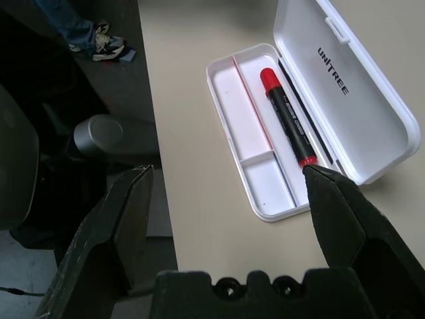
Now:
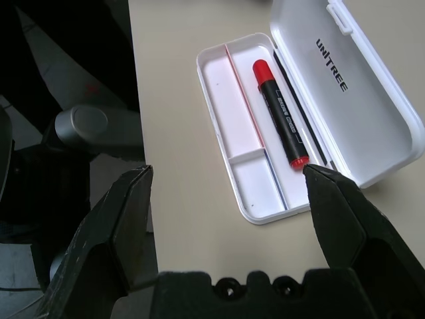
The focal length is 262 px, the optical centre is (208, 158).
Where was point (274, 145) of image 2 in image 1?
[283, 147]
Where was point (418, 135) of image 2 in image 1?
[413, 133]
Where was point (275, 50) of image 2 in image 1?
[279, 59]
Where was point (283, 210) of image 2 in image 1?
[293, 207]
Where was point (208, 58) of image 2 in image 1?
[217, 68]
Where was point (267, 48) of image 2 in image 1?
[273, 57]
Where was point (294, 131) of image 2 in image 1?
[302, 133]
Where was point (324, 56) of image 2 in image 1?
[325, 63]
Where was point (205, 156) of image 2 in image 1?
[218, 160]
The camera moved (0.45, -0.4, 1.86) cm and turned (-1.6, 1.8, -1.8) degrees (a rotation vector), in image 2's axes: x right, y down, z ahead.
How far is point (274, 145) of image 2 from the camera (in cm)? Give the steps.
Match in image 1: (283, 147)
Lens distortion: small
Without the rotation = (283, 147) rotated by (1.6, -1.8, 1.8) degrees = (275, 142)
Disparity in y = 142 - 145 = -3 px, too small to triangulate
Depth by eye ≈ 25.2 cm
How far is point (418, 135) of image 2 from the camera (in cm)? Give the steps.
Match in image 1: (413, 133)
Lens distortion: small
Without the rotation = (413, 133) rotated by (1.6, -1.8, 1.8) degrees = (401, 132)
Disparity in x = 401 - 418 = -17 px
Pixels from centre = 401 - 208 = 193 px
Depth = (focal length × move right - pixels from centre × move ahead) / disparity = (262 × 0.45 - 193 × 1.86) / (-17) = (117.9 - 358.98) / (-17) = -241.08 / (-17) = 14.2 cm
